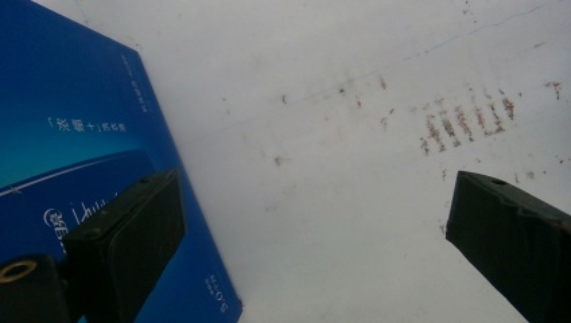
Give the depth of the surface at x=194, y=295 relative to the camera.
Approx. 20.5 centimeters.
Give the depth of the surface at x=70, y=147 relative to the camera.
Approx. 14.6 centimeters.
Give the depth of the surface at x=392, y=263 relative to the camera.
Approx. 24.4 centimeters.
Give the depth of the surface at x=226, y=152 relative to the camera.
Approx. 25.0 centimeters.
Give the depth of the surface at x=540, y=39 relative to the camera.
Approx. 21.2 centimeters.
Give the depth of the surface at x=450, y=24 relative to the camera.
Approx. 21.8 centimeters.
